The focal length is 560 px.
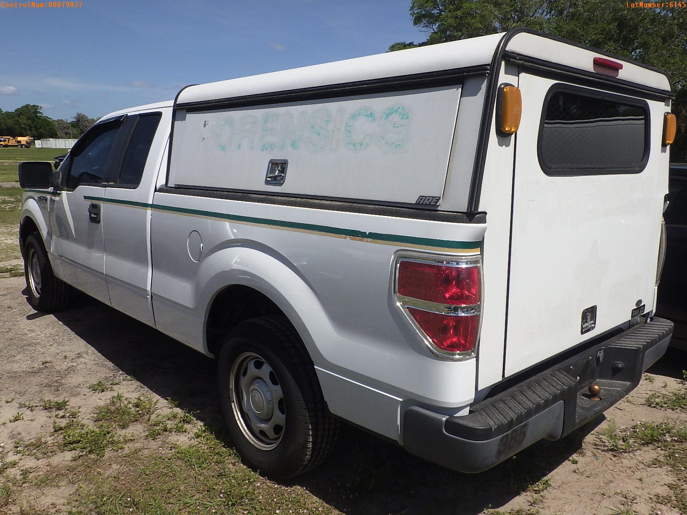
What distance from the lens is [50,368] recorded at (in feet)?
15.0

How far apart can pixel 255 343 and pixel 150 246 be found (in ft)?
4.08

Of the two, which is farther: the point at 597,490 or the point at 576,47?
the point at 597,490

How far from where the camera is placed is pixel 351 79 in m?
2.48

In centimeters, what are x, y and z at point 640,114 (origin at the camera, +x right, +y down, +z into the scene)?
(163, -78, 308)

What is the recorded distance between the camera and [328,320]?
8.18 feet

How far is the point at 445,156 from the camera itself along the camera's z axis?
2.14 metres

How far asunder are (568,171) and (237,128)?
1745 millimetres

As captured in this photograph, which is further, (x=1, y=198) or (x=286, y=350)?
(x=1, y=198)

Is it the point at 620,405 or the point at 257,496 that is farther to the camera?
the point at 620,405

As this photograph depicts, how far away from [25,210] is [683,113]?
20955mm

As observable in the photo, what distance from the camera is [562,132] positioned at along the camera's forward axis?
8.16 ft

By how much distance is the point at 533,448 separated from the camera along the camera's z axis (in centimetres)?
333

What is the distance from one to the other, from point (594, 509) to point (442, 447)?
3.86 feet

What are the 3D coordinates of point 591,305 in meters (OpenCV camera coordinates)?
(1.23, 0.24, 2.78)

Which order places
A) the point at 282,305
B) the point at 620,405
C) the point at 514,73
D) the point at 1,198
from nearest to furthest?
the point at 514,73 → the point at 282,305 → the point at 620,405 → the point at 1,198

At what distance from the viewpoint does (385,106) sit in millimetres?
2355

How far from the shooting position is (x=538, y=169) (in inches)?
92.3

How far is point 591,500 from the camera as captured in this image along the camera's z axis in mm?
2857

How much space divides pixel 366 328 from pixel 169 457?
1.71 m

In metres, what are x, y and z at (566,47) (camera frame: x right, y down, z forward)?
(0.96, -0.90, 2.40)

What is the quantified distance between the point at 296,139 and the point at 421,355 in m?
1.24

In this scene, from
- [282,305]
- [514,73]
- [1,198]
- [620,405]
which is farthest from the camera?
[1,198]
